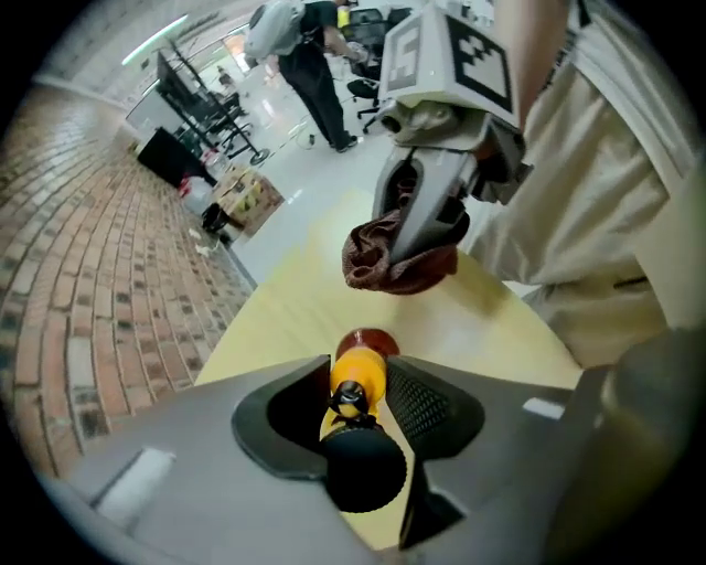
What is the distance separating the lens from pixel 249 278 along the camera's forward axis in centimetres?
112.6

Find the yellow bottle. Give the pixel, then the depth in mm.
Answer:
(356, 383), 92 mm

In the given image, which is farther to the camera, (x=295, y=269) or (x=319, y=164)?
(x=319, y=164)

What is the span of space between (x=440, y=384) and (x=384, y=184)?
0.16m

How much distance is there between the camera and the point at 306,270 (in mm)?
273

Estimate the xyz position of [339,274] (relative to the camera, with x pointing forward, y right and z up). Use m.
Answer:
(0.260, -0.026, 0.004)

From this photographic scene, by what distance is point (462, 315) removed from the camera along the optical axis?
0.21 m

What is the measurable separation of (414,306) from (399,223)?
14.0cm

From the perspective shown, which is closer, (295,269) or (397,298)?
(397,298)

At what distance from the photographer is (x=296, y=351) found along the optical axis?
242 millimetres

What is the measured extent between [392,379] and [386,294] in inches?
5.72

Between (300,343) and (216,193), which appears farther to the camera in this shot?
(216,193)

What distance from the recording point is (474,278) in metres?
0.22

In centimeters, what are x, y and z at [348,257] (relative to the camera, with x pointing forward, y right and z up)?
(12.3, -0.6, 1.4)

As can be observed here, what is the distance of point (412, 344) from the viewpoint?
215mm

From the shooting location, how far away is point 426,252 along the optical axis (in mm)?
123

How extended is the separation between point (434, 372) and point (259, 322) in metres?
0.28

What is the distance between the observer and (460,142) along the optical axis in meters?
0.08

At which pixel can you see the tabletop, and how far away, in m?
(299,313), 0.256 m
